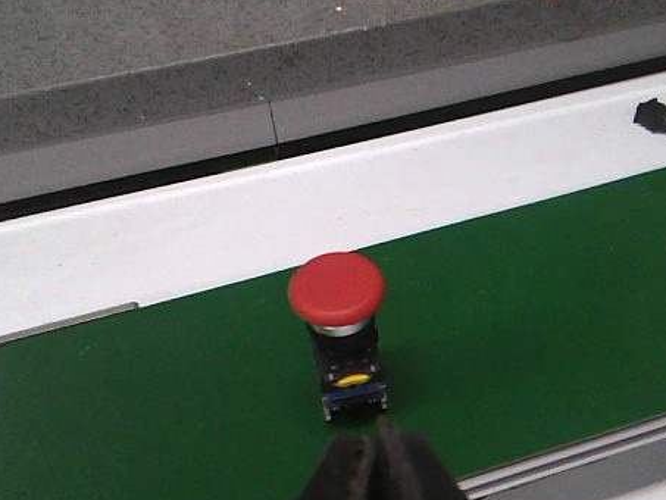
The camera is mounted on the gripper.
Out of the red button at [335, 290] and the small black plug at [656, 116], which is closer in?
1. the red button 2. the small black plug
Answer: 1
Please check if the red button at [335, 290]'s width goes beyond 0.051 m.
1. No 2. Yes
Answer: 1
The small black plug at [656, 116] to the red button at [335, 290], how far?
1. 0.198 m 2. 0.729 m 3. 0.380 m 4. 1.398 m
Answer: 3
